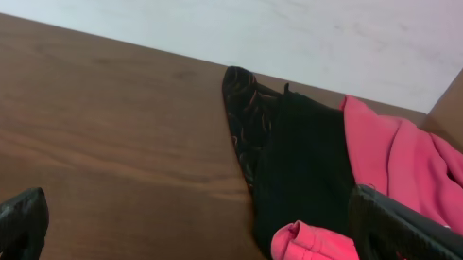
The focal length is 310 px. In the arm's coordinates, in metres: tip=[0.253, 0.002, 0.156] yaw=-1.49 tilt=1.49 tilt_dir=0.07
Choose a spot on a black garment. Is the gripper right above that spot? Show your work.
Black garment: pixel (297, 168)
Spot straight below the gripper: below the image
Gap right in the image ≈ 0.156 m
Gap up in the image ≈ 0.218 m
Image right, in the arm's axes = (cos(yaw), sin(yaw)) = (cos(-1.49), sin(-1.49)) = (0.081, -0.997)
Image up, in the arm's axes = (-sin(yaw), cos(yaw)) = (0.997, 0.081)
Move = gap right × image right + gap up × image up = 0.156 × (0.081, -0.997) + 0.218 × (0.997, 0.081) = (0.230, -0.138) m
Target = tip + move = (0.253, 0.002) + (0.230, -0.138) = (0.483, -0.136) m
Length of the move = √(0.230² + (-0.138)²) = 0.268 m
Lined up (within 0.02 m)? 0.268 ≥ 0.02, so no
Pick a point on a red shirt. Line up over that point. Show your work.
Red shirt: pixel (318, 250)
Spot straight below the gripper: below the image
Gap right in the image ≈ 0.118 m
Gap up in the image ≈ 0.080 m
Image right, in the arm's axes = (cos(yaw), sin(yaw)) = (cos(-1.49), sin(-1.49)) = (0.081, -0.997)
Image up, in the arm's axes = (-sin(yaw), cos(yaw)) = (0.997, 0.081)
Move = gap right × image right + gap up × image up = 0.118 × (0.081, -0.997) + 0.080 × (0.997, 0.081) = (0.089, -0.111) m
Target = tip + move = (0.253, 0.002) + (0.089, -0.111) = (0.342, -0.109) m
Length of the move = √(0.089² + (-0.111)²) = 0.142 m
Lined up to begin with (within 0.02 m)? 0.142 ≥ 0.02, so no
